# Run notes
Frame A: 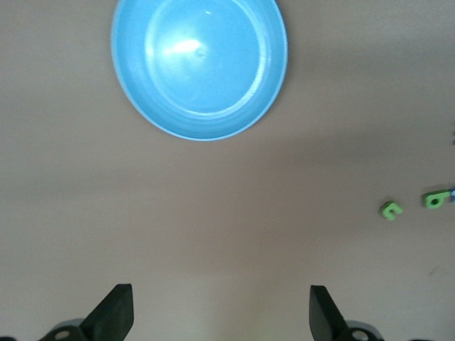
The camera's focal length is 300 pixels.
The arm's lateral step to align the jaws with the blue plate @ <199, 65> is 4.0 centimetres to the left.
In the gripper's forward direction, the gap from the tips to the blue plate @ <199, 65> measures 21.7 centimetres.
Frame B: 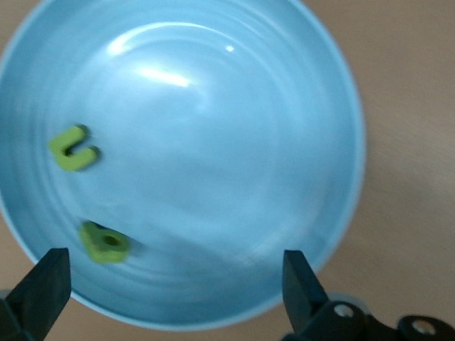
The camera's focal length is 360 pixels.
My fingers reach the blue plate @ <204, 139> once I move 1.4 centimetres to the right, 5.5 centimetres up and 4.6 centimetres forward.
